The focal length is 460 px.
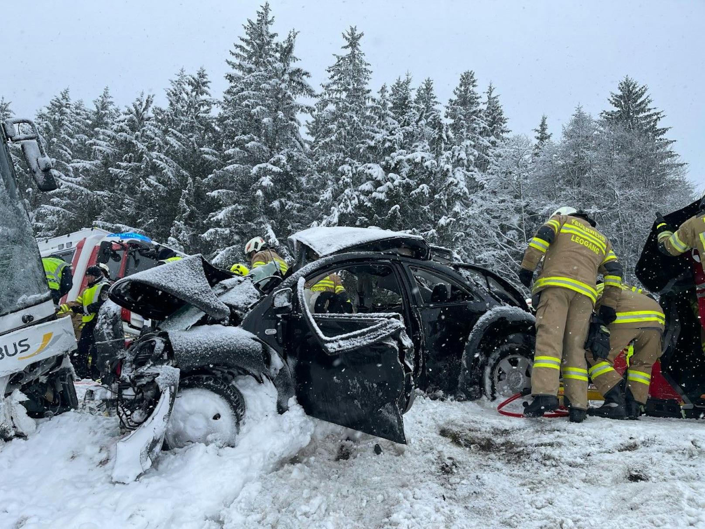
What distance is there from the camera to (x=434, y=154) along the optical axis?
2170cm

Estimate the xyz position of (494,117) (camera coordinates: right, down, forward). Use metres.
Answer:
(9.97, -10.30, 31.97)

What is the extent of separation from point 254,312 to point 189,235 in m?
20.3

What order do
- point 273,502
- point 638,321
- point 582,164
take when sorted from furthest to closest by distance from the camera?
point 582,164
point 638,321
point 273,502

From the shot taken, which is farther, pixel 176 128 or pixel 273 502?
pixel 176 128

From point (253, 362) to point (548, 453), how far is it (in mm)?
2306

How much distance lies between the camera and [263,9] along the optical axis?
22.7 metres

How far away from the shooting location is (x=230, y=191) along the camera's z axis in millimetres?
20594

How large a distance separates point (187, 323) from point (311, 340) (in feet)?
3.50

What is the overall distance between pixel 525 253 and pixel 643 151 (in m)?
25.7

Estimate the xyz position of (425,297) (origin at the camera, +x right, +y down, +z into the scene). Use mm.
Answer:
(807, 364, 5031)

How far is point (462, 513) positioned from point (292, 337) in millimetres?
1716

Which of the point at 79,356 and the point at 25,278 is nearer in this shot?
the point at 25,278

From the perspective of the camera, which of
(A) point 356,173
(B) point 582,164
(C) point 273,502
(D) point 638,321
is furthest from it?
(B) point 582,164

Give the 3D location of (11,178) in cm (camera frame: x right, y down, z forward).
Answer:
(-281, -71, 376)

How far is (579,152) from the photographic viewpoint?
2562cm

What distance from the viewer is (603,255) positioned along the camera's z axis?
4527mm

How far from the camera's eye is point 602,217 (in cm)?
2336

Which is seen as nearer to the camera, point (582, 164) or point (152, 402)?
point (152, 402)

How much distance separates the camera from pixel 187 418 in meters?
3.29

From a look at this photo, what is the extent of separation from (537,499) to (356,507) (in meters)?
1.12

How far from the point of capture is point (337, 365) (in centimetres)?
339

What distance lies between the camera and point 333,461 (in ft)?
11.5
